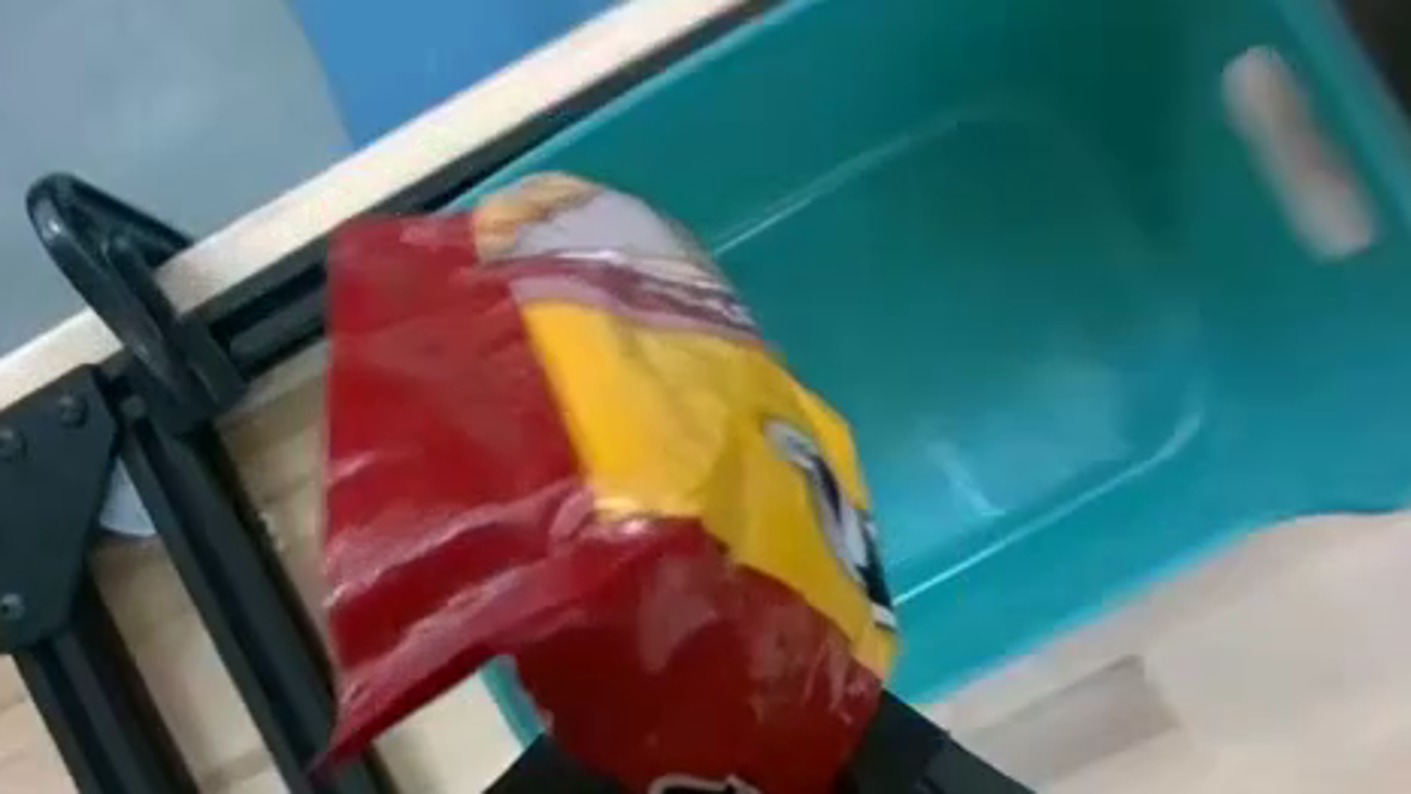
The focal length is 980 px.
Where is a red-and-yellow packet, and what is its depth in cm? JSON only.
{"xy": [619, 583], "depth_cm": 6.0}
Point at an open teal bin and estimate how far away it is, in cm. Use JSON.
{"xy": [1073, 322], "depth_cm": 26.4}
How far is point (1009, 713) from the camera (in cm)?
27.1
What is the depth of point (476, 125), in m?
0.279
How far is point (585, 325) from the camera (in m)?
0.070
